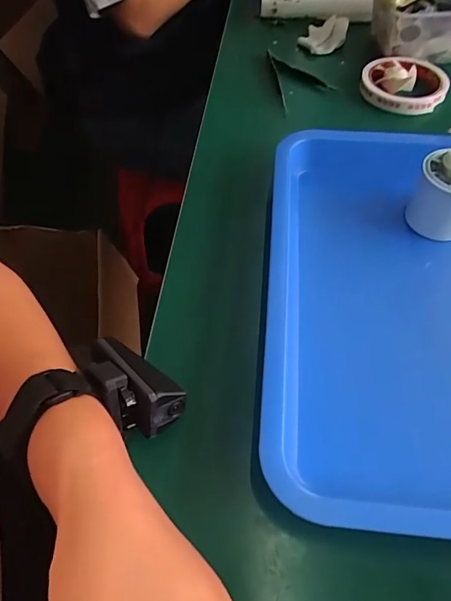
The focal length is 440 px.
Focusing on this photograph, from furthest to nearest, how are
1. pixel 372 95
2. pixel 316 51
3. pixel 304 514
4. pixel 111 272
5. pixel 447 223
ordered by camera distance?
pixel 111 272, pixel 316 51, pixel 372 95, pixel 447 223, pixel 304 514

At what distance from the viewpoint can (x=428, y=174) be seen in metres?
0.340

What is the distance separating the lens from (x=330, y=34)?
554 millimetres

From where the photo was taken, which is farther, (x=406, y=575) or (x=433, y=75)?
(x=433, y=75)

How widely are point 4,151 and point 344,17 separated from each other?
3.192 feet

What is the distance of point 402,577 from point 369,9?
62.4 centimetres

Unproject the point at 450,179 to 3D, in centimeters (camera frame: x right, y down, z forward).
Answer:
(17.0, -9.1, 33.3)

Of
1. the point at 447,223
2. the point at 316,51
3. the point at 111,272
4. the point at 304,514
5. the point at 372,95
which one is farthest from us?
the point at 111,272

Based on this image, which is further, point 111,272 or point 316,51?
point 111,272

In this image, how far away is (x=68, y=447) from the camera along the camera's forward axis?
211 mm

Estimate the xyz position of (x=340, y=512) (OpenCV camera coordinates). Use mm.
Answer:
(59, 108, 225)

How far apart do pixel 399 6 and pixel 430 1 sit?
3.3 centimetres

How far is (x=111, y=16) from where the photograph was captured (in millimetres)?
638

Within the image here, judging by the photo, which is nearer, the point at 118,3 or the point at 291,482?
the point at 291,482

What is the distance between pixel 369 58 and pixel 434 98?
0.101 metres

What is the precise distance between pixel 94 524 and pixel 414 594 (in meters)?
0.172

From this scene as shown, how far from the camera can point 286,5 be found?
576 millimetres

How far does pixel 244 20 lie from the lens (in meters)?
0.640

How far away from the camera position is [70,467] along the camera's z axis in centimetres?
20.0

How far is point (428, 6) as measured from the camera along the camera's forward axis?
471 mm

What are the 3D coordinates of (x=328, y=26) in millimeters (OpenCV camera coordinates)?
(130, -347, 558)

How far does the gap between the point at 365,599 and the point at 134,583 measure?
130 mm

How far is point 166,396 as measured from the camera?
25.5 cm
